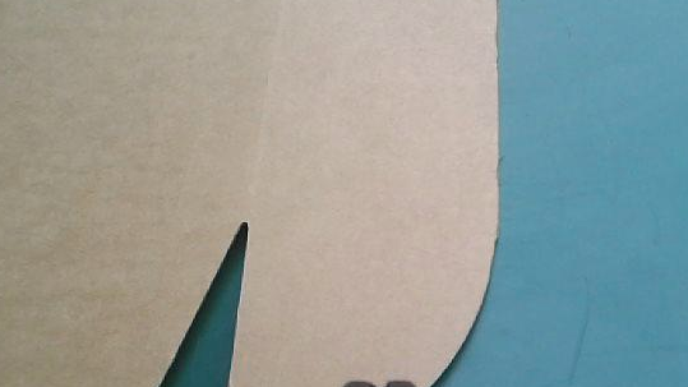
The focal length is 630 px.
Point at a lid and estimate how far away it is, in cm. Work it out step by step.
Pixel: (360, 238)
Edges: (252, 212), (494, 240)
Size in pixels = √((494 - 252)² + (240 - 212)²) = 244 px
Actual size ≈ 9.6 cm
Depth = focal length · actual size / size in pixels = 630 · 9.6 / 244 = 24.8 cm
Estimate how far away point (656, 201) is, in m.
0.236
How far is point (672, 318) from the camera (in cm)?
21.8
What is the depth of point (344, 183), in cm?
25.3
